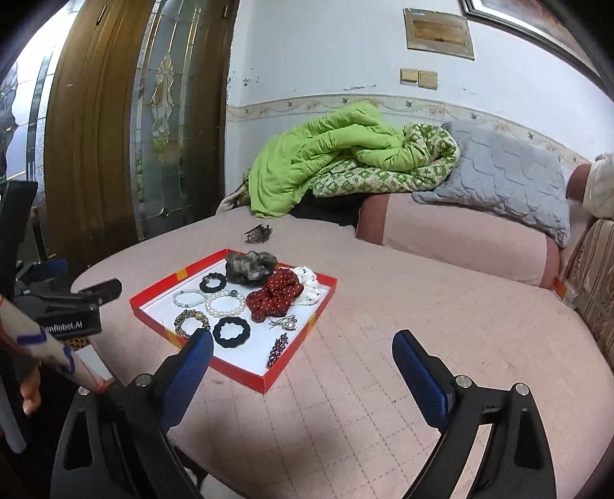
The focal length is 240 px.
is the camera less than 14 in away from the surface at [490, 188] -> no
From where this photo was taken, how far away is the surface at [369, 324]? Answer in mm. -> About 361 mm from the camera.
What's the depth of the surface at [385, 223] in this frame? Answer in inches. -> The surface at [385, 223] sits about 29.0 in away.
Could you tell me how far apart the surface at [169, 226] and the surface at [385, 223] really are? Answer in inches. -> I get 39.9 in.
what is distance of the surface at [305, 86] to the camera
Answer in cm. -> Depth: 95.1 cm.
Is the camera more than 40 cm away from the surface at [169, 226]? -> yes
